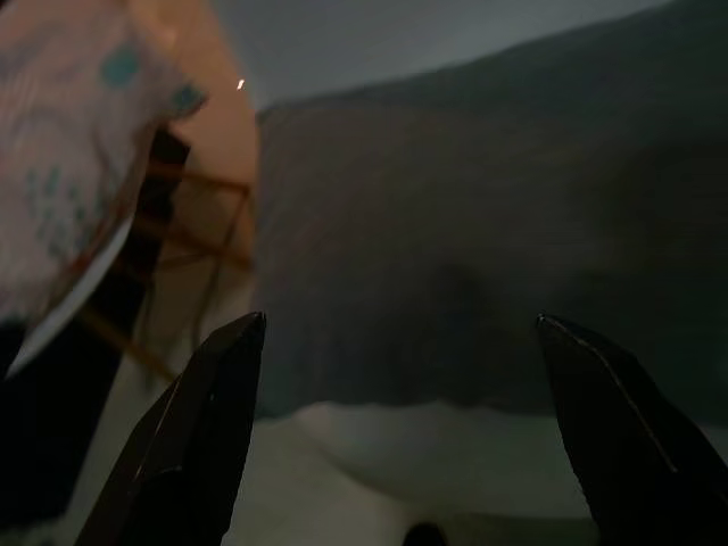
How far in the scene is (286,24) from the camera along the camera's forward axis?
1.230 ft

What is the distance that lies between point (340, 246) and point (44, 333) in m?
0.558

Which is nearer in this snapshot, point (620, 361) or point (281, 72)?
point (620, 361)

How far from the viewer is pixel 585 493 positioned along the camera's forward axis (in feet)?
0.289

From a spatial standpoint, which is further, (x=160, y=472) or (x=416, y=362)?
(x=416, y=362)

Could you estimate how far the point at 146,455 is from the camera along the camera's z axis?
2.60 inches

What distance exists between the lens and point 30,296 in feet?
1.896

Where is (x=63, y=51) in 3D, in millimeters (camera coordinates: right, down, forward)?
(-306, -219, 465)

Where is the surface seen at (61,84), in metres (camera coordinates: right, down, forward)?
(-0.312, -0.188, 0.471)

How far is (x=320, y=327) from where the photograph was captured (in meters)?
0.271

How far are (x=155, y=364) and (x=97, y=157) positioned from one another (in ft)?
1.751

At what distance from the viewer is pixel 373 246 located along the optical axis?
27.3cm

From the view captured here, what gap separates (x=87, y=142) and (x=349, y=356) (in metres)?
0.418

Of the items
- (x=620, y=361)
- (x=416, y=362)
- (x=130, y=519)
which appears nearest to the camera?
(x=130, y=519)

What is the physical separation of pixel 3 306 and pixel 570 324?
67.9 cm

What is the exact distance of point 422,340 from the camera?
242mm

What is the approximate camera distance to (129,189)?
0.579 meters

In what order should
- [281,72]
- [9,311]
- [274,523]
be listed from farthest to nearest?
[274,523] > [9,311] > [281,72]

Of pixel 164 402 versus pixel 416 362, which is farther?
pixel 416 362

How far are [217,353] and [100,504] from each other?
0.096 ft

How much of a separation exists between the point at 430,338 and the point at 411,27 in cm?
24.2

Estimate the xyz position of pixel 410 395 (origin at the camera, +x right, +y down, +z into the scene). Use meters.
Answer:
(0.024, 0.068, 0.247)

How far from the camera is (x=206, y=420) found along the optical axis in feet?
0.241
